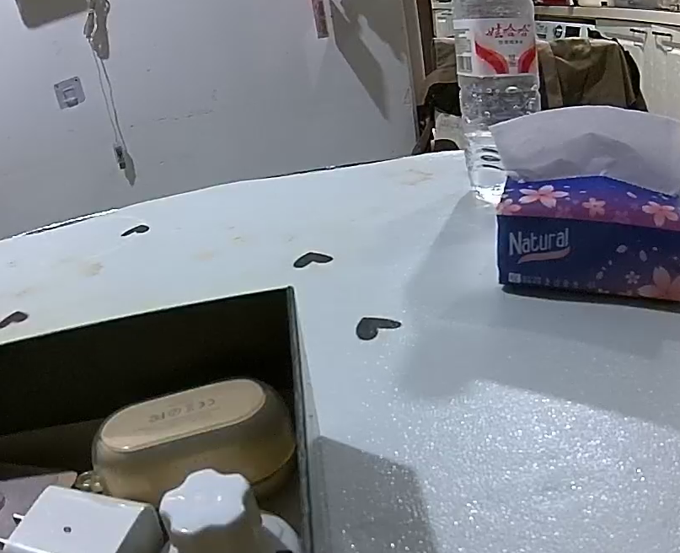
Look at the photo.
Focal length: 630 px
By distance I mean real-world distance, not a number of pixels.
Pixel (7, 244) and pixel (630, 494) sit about 0.653 meters from each other.
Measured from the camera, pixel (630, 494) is 0.198 meters away.
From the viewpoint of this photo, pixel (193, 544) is 0.163 meters away.
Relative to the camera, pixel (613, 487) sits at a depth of 0.203 meters.
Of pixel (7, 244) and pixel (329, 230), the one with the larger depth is pixel (7, 244).
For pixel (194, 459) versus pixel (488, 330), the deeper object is pixel (488, 330).
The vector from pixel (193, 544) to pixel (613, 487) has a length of 0.148 meters.
